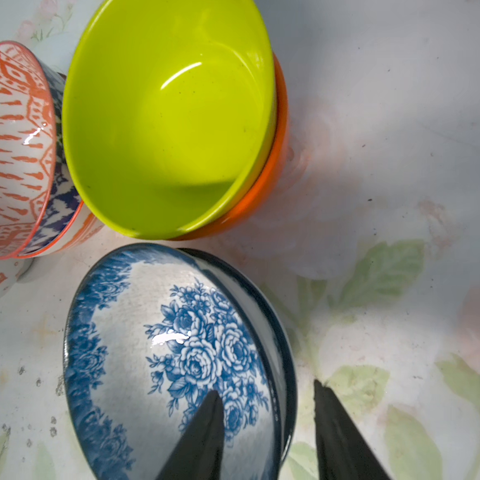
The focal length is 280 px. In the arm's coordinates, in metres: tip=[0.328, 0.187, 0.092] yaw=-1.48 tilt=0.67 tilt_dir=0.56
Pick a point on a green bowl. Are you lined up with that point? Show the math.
Green bowl: pixel (168, 102)
Spot straight below the gripper: (279, 380)
Gap right in the picture ≈ -0.069 m
Gap up in the picture ≈ 0.132 m
Picture right, in the arm's axes = (cos(yaw), sin(yaw)) = (cos(-1.48), sin(-1.48)) = (0.091, -0.996)
Picture up, in the arm's axes = (-sin(yaw), cos(yaw)) = (0.996, 0.091)
Move = gap right × picture right + gap up × picture up = -0.069 × (0.091, -0.996) + 0.132 × (0.996, 0.091) = (0.125, 0.081) m
Target = tip + move = (0.328, 0.187) + (0.125, 0.081) = (0.453, 0.268) m
Length of the move = √(0.125² + 0.081²) = 0.149 m
Lined up (within 0.02 m)? 0.149 ≥ 0.02, so no
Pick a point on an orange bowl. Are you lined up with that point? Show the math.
Orange bowl: pixel (262, 188)
Spot straight below the gripper: (279, 380)
Gap right in the picture ≈ -0.010 m
Gap up in the picture ≈ 0.077 m
Picture right, in the arm's axes = (cos(yaw), sin(yaw)) = (cos(-1.48), sin(-1.48)) = (0.091, -0.996)
Picture up, in the arm's axes = (-sin(yaw), cos(yaw)) = (0.996, 0.091)
Move = gap right × picture right + gap up × picture up = -0.010 × (0.091, -0.996) + 0.077 × (0.996, 0.091) = (0.076, 0.017) m
Target = tip + move = (0.328, 0.187) + (0.076, 0.017) = (0.404, 0.204) m
Length of the move = √(0.076² + 0.017²) = 0.078 m
Lined up (within 0.02 m)? 0.078 ≥ 0.02, so no
